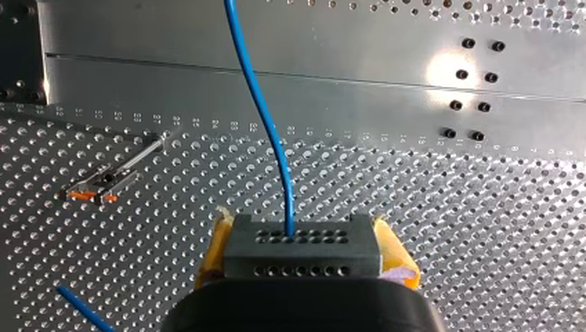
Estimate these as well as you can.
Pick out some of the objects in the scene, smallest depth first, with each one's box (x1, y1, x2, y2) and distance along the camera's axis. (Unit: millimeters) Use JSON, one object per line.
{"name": "metal clamp with orange tips", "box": [57, 134, 164, 206], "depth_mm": 322}
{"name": "black screw", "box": [0, 90, 14, 101], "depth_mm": 419}
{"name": "black screw", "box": [26, 90, 44, 102], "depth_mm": 419}
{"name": "black screw", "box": [470, 131, 485, 141], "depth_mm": 437}

